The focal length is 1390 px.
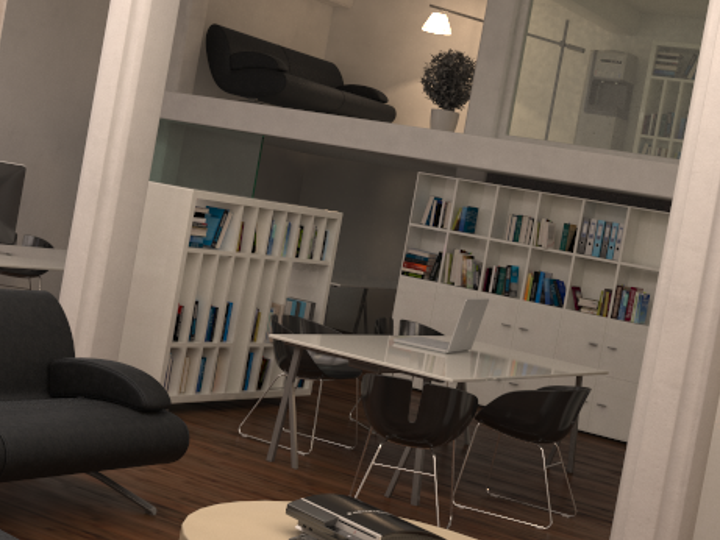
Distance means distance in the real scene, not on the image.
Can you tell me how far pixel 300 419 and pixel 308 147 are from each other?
266 inches

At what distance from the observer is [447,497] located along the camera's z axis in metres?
10.3

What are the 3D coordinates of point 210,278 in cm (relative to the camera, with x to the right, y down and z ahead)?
(-128, 7, 1181)

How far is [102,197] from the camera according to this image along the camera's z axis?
10.7 metres

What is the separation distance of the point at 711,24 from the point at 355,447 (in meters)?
4.87

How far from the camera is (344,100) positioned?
19648mm

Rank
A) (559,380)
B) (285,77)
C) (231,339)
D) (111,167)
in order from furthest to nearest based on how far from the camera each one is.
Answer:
(285,77), (559,380), (231,339), (111,167)

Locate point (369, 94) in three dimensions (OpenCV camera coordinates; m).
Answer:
(0.14, -2.66, 20.89)

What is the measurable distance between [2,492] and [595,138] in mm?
9276

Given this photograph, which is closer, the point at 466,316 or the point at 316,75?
the point at 466,316

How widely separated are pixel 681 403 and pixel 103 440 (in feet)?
11.2

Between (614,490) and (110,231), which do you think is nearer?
(110,231)

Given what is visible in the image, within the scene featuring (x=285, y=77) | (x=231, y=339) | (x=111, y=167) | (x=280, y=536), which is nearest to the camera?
(x=280, y=536)

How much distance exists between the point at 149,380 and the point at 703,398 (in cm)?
335

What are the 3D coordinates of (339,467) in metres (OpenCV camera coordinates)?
(-0.16, 1.52, 10.73)

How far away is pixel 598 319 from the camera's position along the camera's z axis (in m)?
14.8

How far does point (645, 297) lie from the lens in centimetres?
1467

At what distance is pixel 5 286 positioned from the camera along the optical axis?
17.0 metres

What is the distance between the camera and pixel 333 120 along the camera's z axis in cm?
1615

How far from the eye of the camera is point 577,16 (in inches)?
622

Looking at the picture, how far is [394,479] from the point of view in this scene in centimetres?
992

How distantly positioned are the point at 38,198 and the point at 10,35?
2093 mm
